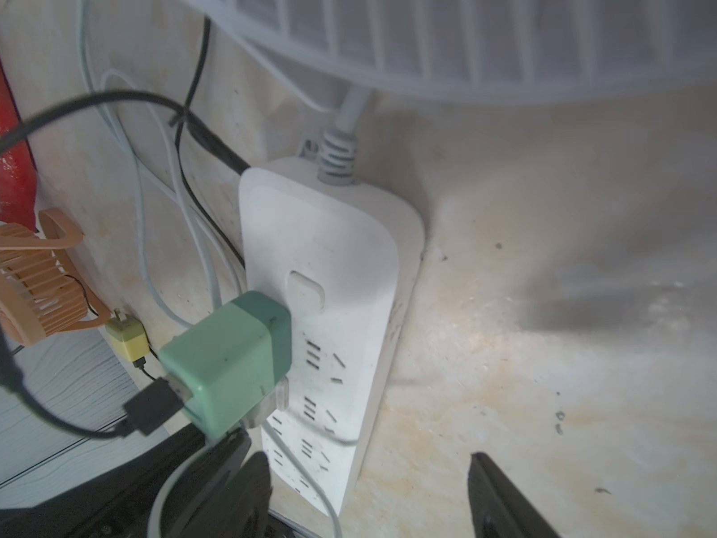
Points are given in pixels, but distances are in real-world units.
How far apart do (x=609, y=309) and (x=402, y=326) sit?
3.05 inches

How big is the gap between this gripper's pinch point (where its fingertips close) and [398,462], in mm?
119

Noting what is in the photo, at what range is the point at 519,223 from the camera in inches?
3.69

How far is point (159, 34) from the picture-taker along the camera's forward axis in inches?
6.18

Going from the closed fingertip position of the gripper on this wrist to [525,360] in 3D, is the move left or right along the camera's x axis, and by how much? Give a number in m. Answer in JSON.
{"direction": "right", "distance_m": 0.059}

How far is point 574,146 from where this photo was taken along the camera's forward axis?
78 millimetres

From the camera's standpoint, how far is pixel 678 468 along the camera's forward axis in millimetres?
95

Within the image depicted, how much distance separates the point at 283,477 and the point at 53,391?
567 mm

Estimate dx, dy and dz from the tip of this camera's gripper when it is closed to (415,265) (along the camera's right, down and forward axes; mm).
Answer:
(17, -55, 18)

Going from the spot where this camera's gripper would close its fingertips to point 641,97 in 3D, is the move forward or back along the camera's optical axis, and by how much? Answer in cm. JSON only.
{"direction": "back", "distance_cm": 2.5}

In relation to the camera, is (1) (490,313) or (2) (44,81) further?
(2) (44,81)

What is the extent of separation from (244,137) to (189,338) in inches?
3.55

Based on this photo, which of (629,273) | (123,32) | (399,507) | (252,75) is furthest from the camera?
(399,507)

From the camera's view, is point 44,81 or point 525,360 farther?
point 44,81

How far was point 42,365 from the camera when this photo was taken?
0.522 m

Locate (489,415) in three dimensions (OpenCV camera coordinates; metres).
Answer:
(0.060, 0.062, 0.133)

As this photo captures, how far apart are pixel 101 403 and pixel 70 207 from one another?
42.2 cm

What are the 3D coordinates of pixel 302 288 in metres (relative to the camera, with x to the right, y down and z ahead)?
(-0.022, 0.008, 0.120)

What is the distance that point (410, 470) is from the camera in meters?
0.187

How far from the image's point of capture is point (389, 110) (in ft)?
0.338

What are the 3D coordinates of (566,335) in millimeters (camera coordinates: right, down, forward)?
(71, 21, 99)

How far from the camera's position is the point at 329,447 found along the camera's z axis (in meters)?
0.168

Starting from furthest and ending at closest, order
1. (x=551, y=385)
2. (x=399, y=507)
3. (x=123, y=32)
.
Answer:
(x=399, y=507) → (x=123, y=32) → (x=551, y=385)

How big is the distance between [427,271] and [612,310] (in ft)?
0.199

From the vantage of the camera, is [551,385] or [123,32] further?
[123,32]

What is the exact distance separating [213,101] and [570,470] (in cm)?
22.5

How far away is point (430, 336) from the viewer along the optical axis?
0.134m
